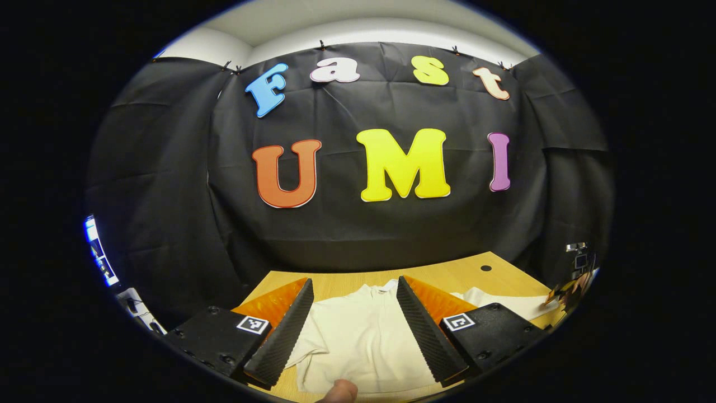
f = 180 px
Input: What's the range from the camera to the point at (364, 69) in cm? No need to be exact. Write numbers in words.
Output: Sixty centimetres.
Input: Which is the far one, the point at (329, 324) or the pale wooden table located at (447, 274)?
Output: The pale wooden table located at (447, 274).
Input: Find the depth of the point at (276, 113). I need it in cm. No need to be exact. Write numbers in words.
Output: Sixty-four centimetres.
Input: Need depth of the point at (417, 137) from the camera. I need it in cm. No need to be exact. Write numbers in words.
Output: Sixty-two centimetres.
Input: What depth does the camera see the point at (334, 250) at in cm? No need to be exact. Write numbers in words.
Output: Seventy centimetres.
Input: Tell me how far into the scene the point at (443, 172) sits, measured from the camera. I need it in cm. No need to be exact. Write numbers in words.
Output: Sixty-four centimetres.
